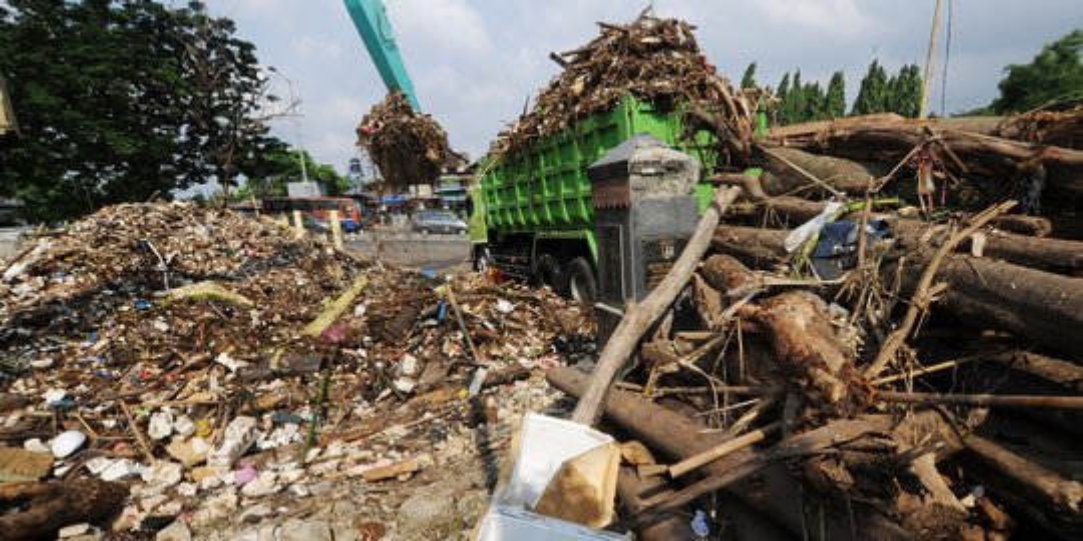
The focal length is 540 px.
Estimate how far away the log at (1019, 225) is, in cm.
291.0
